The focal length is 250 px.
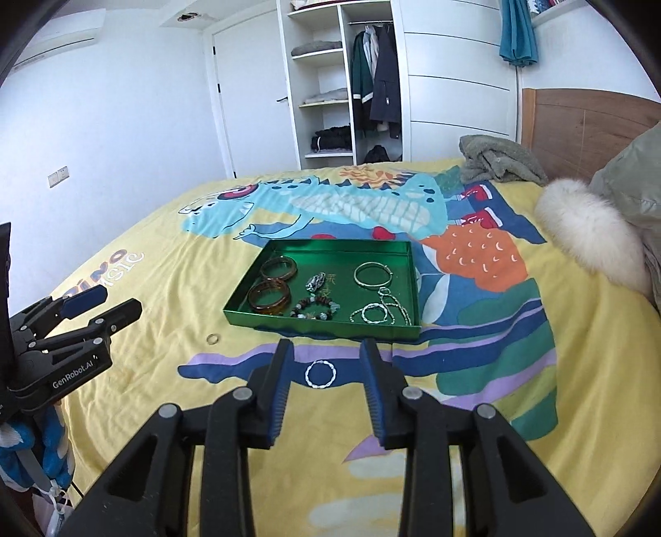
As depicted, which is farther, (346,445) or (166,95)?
(166,95)

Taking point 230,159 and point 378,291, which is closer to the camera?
point 378,291

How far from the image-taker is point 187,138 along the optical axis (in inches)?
73.83

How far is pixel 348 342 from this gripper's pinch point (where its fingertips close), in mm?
230

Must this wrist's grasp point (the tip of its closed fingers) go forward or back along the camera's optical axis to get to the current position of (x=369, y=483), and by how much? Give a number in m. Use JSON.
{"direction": "forward", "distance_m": 0.060}

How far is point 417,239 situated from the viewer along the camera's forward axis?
1.701ft

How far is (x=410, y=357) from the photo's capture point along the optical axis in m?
0.31

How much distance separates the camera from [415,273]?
1.317ft

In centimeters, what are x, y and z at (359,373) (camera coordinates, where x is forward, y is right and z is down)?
(30.5, 4.1, 12.1)

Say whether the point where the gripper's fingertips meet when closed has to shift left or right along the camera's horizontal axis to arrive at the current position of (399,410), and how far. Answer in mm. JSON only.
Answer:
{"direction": "right", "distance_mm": 22}

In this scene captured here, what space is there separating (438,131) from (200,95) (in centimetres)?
224.0

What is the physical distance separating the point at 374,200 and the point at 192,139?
2.19 m

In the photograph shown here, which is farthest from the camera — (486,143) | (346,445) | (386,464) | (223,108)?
(223,108)

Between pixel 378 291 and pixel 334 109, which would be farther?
pixel 334 109

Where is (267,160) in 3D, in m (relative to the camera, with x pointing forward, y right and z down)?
(2.266, -0.594, -1.168)

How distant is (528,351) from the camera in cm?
23.3

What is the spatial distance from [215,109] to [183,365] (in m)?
2.70

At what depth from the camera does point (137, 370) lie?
32.5cm

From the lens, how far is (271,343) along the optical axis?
35.7 cm

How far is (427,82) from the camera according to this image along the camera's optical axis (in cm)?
104.9

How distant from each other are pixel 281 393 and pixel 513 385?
284mm

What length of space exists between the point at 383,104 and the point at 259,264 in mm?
1354

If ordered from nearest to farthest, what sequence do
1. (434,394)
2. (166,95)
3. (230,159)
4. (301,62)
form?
(434,394)
(301,62)
(166,95)
(230,159)

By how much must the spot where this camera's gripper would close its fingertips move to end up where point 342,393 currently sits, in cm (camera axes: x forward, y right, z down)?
(16.1, 1.7, 10.5)

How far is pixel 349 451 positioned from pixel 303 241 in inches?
16.06

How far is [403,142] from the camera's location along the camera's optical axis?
1.33 meters

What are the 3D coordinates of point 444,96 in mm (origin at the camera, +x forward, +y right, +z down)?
(1066, 675, -1052)
